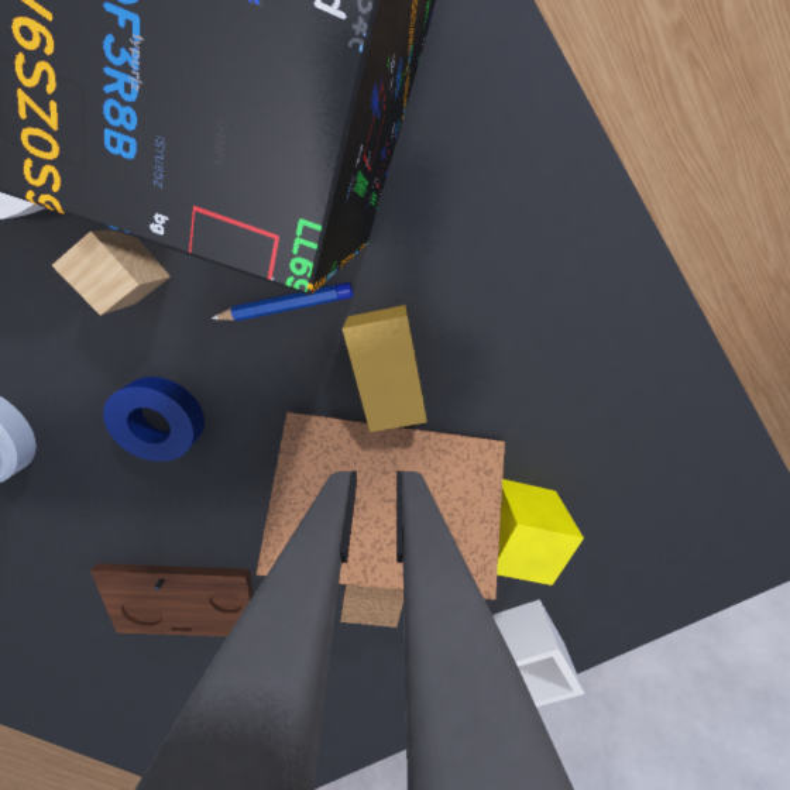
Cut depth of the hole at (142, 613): 0.4 cm
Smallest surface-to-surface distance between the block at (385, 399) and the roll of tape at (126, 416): 13.4 cm
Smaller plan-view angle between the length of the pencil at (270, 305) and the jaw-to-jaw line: 11 deg
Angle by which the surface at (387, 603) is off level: 0 deg
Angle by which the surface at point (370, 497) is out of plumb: 52 deg
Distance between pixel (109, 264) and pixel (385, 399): 18.4 cm
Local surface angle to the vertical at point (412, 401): 90 deg
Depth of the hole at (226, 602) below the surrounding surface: 0.4 cm
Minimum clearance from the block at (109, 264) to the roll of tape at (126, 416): 5.6 cm
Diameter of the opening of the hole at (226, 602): 3.4 cm
